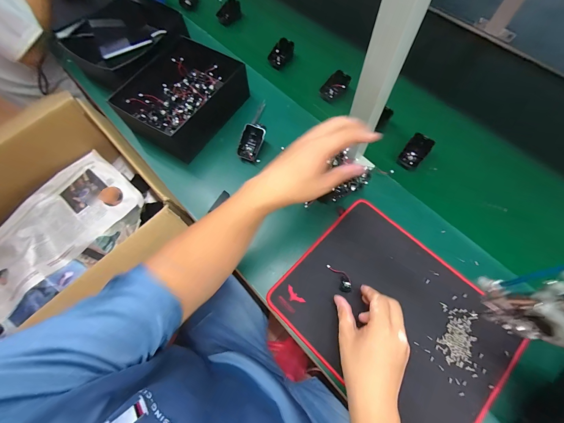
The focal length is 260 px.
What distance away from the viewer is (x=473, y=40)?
64.6cm

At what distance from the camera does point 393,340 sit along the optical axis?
32.0 centimetres

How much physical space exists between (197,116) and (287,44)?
30.7 centimetres

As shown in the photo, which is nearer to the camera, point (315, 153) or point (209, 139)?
point (315, 153)

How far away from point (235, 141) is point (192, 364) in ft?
1.385

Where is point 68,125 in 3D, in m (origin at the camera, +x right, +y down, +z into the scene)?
(-0.455, -0.183, 0.550)

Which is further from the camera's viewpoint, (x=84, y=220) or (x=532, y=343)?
(x=84, y=220)

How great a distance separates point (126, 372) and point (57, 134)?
0.545 metres

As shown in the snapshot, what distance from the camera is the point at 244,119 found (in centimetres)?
58.6

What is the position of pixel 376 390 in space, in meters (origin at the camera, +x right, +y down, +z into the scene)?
(0.112, 0.212, 0.307)

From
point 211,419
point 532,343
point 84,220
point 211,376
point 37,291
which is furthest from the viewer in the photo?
point 84,220

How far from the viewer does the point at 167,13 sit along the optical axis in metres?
0.604

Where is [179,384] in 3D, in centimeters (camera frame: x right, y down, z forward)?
(-11.6, 19.5, 29.3)

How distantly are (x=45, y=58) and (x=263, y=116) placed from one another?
0.573 m

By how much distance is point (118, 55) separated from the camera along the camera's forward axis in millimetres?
604

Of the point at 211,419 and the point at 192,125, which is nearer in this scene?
the point at 211,419

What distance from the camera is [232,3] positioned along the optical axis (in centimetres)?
69.9

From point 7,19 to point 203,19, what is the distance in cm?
48.9

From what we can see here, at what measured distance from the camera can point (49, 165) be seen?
0.569 m

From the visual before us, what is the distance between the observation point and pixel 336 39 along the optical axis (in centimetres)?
84.0

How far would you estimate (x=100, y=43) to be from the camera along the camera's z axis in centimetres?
60.5

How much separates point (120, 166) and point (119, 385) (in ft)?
2.065

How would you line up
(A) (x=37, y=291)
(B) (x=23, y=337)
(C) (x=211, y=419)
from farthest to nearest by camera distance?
(A) (x=37, y=291) > (C) (x=211, y=419) > (B) (x=23, y=337)
